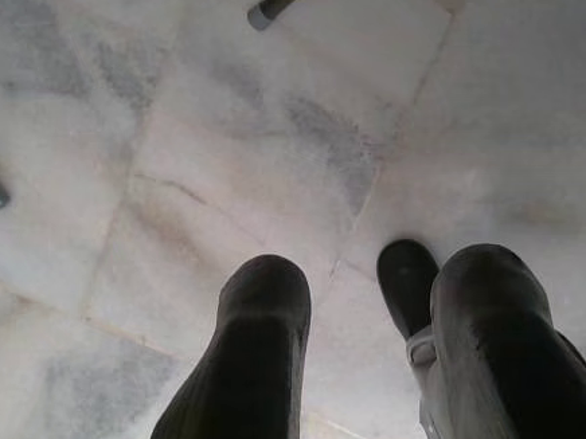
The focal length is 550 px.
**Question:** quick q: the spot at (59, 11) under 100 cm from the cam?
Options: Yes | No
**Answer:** Yes

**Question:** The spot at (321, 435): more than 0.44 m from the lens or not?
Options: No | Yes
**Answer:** Yes

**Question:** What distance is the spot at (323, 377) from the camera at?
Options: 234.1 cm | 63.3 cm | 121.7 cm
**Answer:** 63.3 cm

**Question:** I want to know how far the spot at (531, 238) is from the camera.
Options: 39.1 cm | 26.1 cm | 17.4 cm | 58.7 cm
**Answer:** 58.7 cm

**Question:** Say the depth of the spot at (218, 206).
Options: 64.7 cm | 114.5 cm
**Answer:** 64.7 cm

